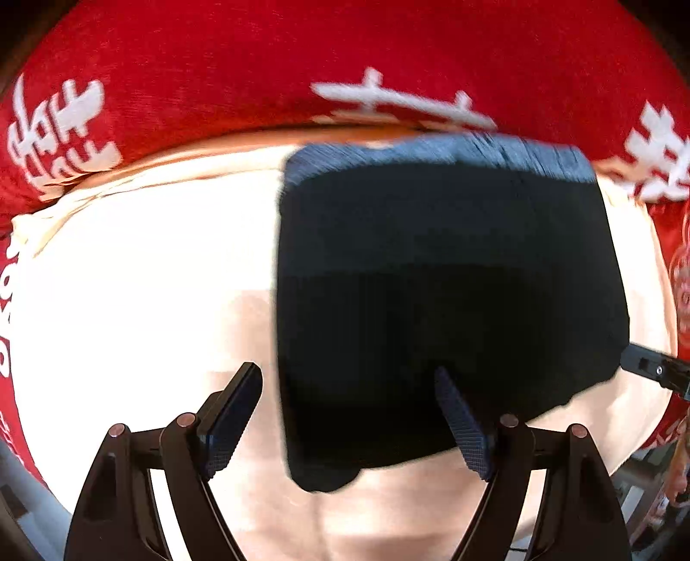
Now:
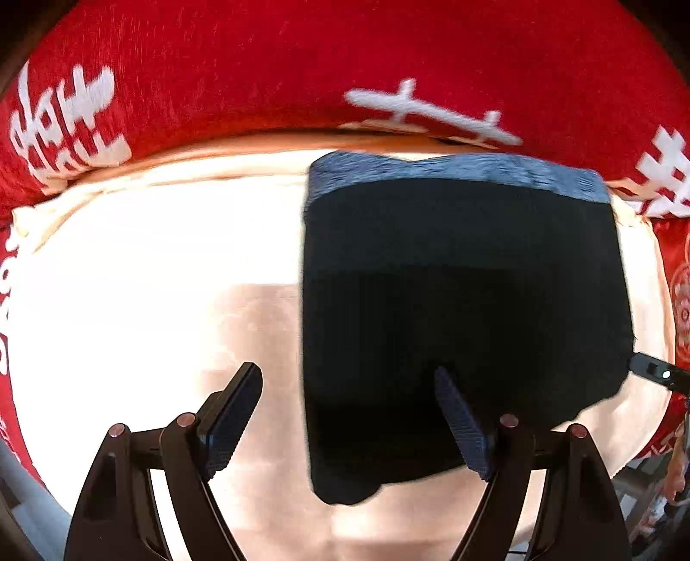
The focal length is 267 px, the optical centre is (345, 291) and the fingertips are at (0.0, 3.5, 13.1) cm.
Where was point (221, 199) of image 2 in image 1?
[207, 198]
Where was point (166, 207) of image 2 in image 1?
[155, 207]
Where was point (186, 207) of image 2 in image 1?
[173, 207]
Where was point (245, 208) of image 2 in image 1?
[227, 205]
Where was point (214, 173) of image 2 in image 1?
[197, 173]
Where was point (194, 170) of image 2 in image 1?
[179, 172]
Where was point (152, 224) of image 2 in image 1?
[142, 224]
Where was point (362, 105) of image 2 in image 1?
[330, 98]
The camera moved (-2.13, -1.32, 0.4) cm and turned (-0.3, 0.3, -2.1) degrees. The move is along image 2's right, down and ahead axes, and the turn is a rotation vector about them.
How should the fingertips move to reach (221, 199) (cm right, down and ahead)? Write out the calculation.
Same point in image 1: (207, 198)
Lens distortion: too large to triangulate
Depth ≈ 22.2 cm
Right of the camera ≈ -11.7 cm
Down from the camera ≈ -8.7 cm
Offset = (right, down, depth) − fingertips = (-11.7, -8.7, 22.2) − (0.0, 3.5, 13.1) = (-11.7, -12.2, 9.1) cm
Would closing now pinch that exact spot? no
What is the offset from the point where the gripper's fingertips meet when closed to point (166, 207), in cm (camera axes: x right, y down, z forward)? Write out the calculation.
Same point in image 1: (155, 207)
Lens distortion: too large to triangulate
Depth ≈ 21.4 cm
Right of the camera ≈ -18.0 cm
Down from the camera ≈ -8.5 cm
Offset = (right, down, depth) − fingertips = (-18.0, -8.5, 21.4) − (0.0, 3.5, 13.1) = (-18.0, -12.0, 8.3) cm
Would closing now pinch that exact spot? no
